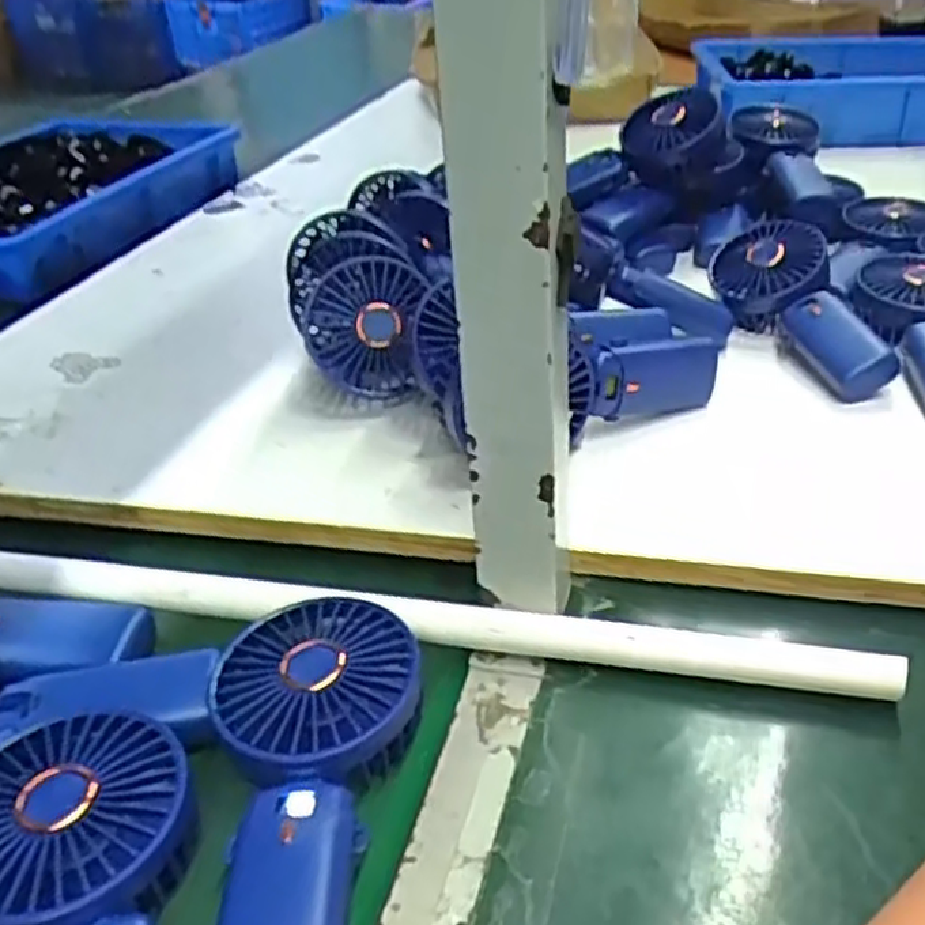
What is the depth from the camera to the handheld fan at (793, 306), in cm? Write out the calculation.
Edges: (747, 228), (866, 400)
True size parallel to the image plane ≈ 15.2 cm
Size in the image = √((866 - 747)² + (400 - 228)²) = 209 px
Focal length ≈ 940 px
Depth = focal length · true size / size in the image = 940 · 15.2 / 209 = 68.4 cm
